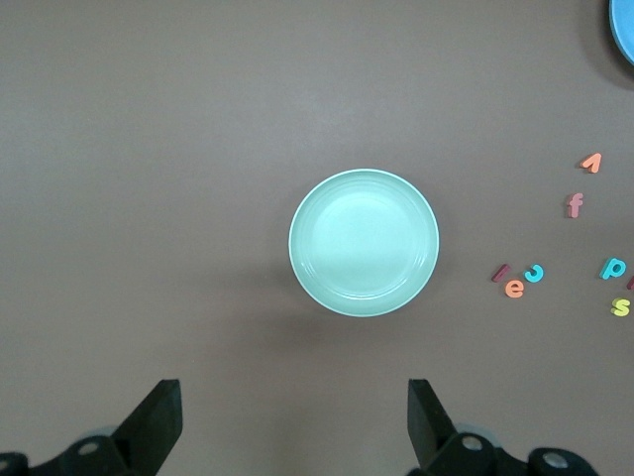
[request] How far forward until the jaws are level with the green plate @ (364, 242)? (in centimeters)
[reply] The green plate @ (364, 242): 36.2 cm.
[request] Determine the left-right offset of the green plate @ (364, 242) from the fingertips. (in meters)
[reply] Estimate: 0.069 m right.
